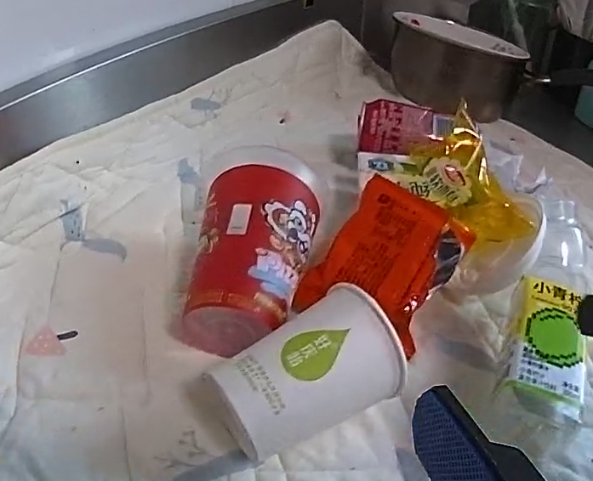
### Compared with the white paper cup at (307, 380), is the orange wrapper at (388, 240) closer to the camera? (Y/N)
N

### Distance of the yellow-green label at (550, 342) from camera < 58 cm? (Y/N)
Y

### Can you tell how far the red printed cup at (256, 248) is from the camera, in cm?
29.3 cm

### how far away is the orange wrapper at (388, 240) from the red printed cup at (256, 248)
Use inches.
3.6 in

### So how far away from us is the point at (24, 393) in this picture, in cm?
26.2 cm

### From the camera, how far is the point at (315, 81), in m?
0.625 m

